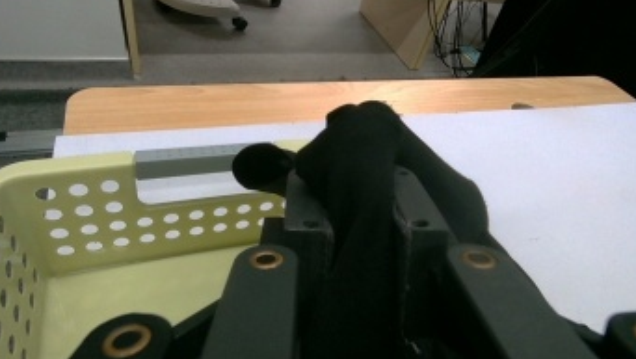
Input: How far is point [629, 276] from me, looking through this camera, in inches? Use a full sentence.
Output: Seen from the camera, point [629, 276] lies at a depth of 13.7in.
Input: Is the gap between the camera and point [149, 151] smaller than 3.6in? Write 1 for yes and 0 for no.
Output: 0
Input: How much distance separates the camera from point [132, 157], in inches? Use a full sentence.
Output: The distance from the camera to point [132, 157] is 8.4in.
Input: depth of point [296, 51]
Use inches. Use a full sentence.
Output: From the viewpoint of this photo, point [296, 51] is 66.5in away.
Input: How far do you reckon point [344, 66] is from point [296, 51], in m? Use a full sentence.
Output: Between point [344, 66] and point [296, 51], the distance is 0.213m.
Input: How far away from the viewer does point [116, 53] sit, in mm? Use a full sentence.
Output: From the lens, point [116, 53] is about 1277mm away.
